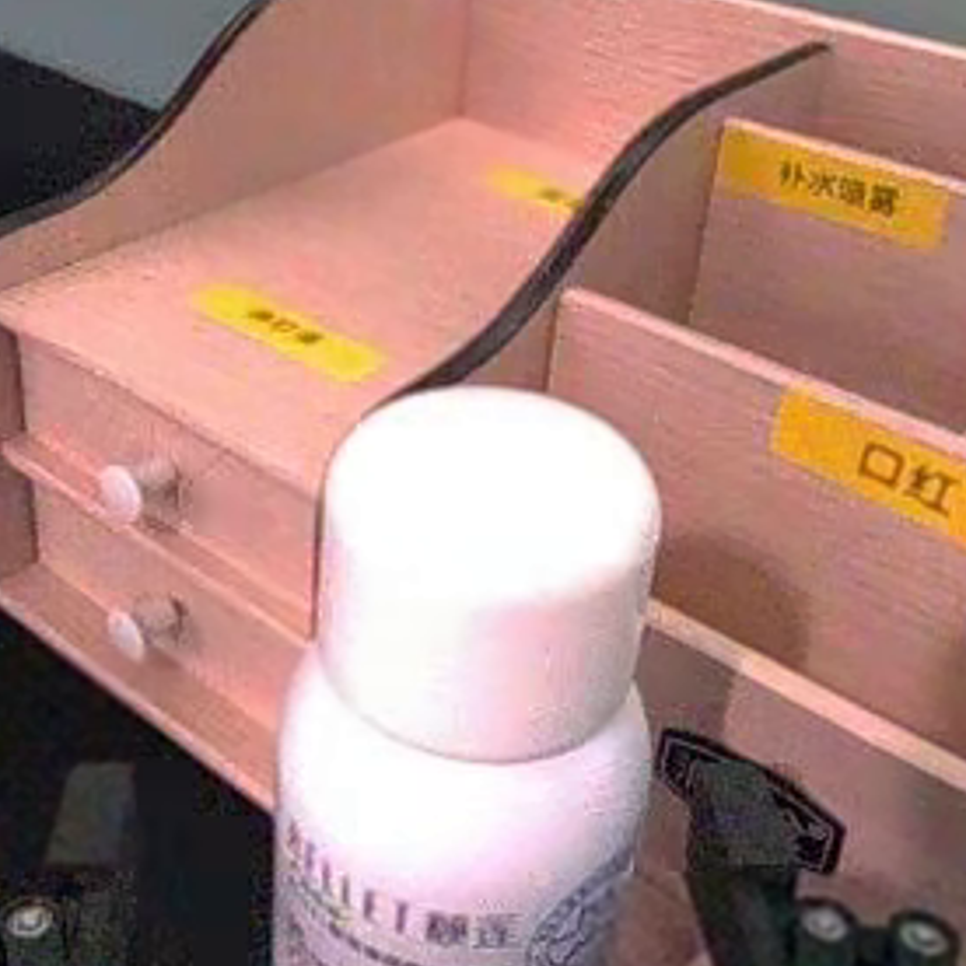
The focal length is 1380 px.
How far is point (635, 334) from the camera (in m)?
0.264
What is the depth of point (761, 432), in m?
0.252
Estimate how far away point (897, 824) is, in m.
0.194
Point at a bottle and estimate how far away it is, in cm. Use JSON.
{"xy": [467, 726], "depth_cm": 14.1}
